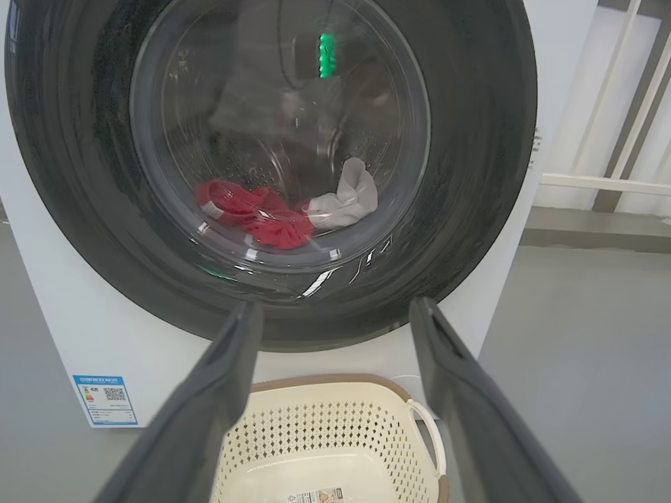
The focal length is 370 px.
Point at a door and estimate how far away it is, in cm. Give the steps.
Position in the image: (477, 131)
Edge pixels: (26, 166), (526, 166)
Apparent span = 526 - 26 = 500 px
Physical span ≈ 44.5 cm
Depth = focal length × physical span / apparent span = 370 × 44.5 / 500 = 32.9 cm
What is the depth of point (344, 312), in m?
0.41
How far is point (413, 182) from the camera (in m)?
0.39
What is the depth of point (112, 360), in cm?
45.3
